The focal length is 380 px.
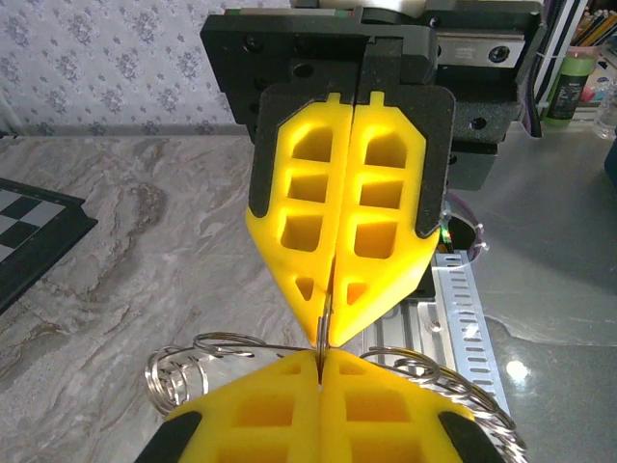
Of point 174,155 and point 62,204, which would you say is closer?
point 62,204

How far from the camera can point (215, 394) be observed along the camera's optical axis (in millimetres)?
70

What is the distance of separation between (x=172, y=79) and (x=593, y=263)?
722 mm

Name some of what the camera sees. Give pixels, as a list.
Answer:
- keyring (194, 370)

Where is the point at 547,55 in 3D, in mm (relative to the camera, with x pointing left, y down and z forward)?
(-367, -277, 587)

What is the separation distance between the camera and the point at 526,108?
0.644m

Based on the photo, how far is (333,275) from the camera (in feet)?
0.324

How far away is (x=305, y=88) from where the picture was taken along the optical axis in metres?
0.107

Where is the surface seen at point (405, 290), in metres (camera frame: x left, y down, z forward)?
(-0.025, 0.016, 0.101)

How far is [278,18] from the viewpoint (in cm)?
11.4

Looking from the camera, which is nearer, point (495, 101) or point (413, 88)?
point (413, 88)

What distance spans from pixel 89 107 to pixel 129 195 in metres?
0.308

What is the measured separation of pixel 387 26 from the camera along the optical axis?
4.25 inches

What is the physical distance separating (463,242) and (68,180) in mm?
611

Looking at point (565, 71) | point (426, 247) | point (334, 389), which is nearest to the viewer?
point (334, 389)

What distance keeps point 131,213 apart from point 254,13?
1.636ft

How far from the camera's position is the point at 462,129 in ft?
0.446

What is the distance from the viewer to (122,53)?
669 millimetres
